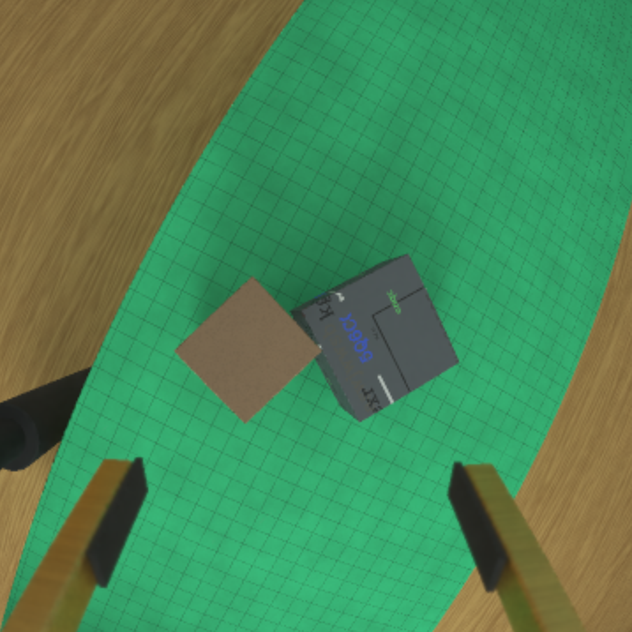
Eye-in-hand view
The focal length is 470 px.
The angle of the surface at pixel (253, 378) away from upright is 90°.
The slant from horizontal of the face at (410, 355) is 0°.
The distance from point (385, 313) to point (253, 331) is 19 centimetres.
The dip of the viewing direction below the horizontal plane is 80°.
